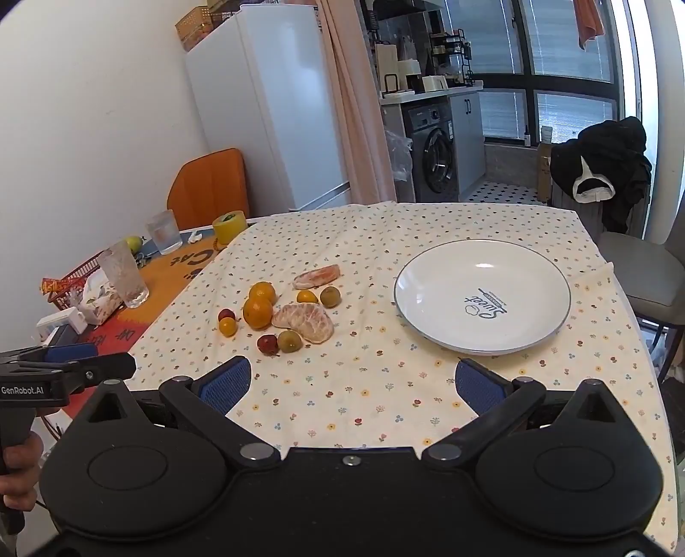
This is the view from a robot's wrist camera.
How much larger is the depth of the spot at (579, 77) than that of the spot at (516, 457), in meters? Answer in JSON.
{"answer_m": 1.593}

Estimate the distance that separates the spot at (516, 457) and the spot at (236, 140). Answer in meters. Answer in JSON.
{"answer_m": 1.390}

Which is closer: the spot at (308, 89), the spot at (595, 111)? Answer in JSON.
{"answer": "spot at (308, 89)"}

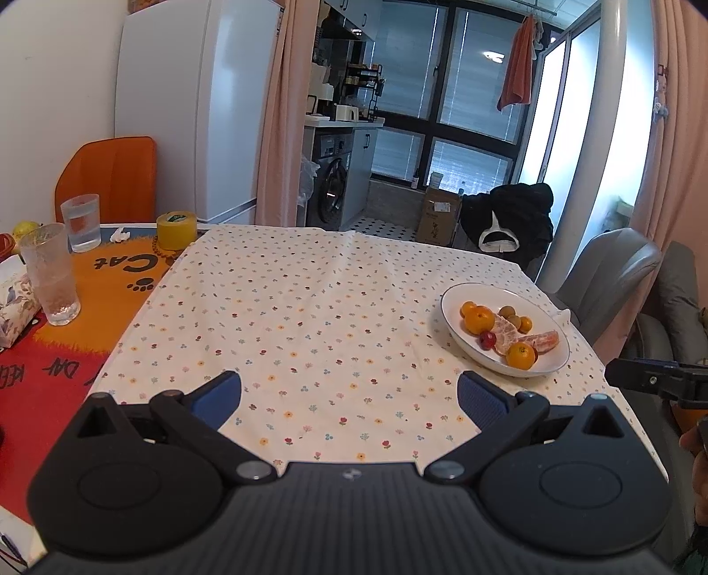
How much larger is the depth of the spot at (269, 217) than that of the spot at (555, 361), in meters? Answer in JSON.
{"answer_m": 0.984}

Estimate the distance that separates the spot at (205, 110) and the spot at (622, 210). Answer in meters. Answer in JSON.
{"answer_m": 1.699}

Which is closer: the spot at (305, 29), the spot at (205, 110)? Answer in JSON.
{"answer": "spot at (205, 110)"}

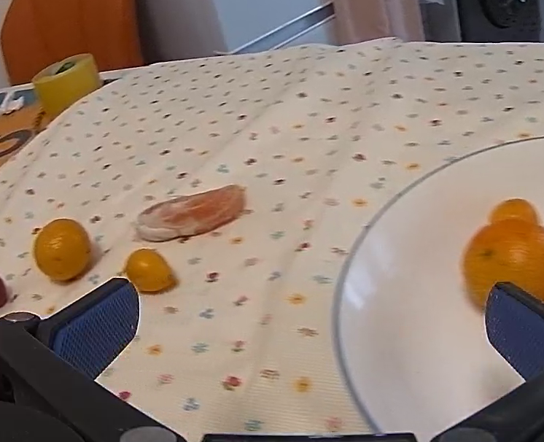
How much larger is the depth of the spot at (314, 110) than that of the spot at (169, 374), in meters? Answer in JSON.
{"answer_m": 0.183}

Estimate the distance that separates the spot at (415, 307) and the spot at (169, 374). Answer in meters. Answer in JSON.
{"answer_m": 0.120}

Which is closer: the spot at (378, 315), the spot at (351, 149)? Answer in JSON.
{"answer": "spot at (378, 315)"}

